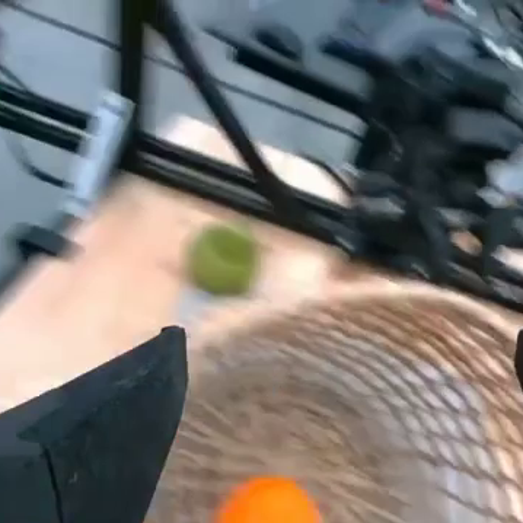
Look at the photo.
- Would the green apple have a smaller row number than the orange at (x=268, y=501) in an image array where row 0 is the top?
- yes
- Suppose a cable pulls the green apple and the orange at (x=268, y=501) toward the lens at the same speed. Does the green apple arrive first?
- no
